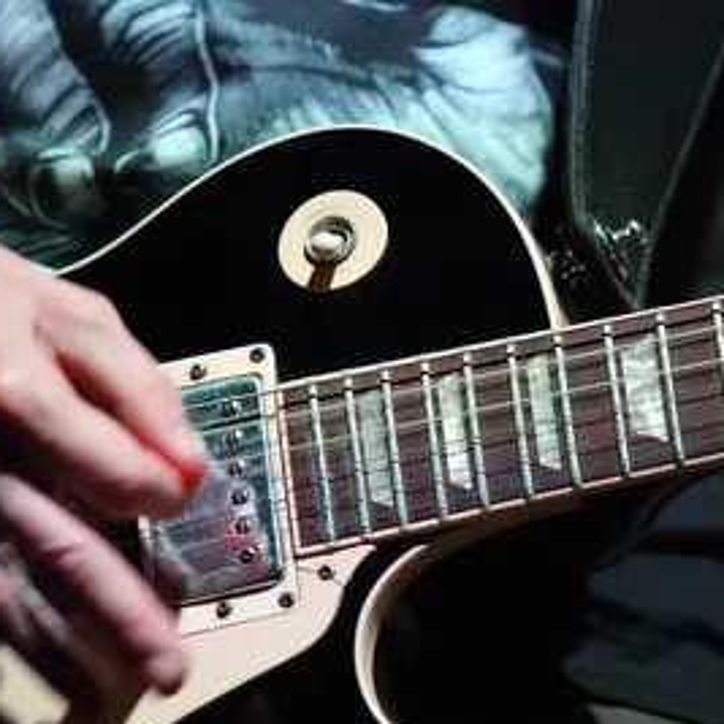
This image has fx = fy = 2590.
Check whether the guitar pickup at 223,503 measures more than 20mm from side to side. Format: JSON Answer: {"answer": true}
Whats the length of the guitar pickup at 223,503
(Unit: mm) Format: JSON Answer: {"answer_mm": 69}
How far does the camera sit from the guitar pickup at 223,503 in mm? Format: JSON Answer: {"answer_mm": 785}
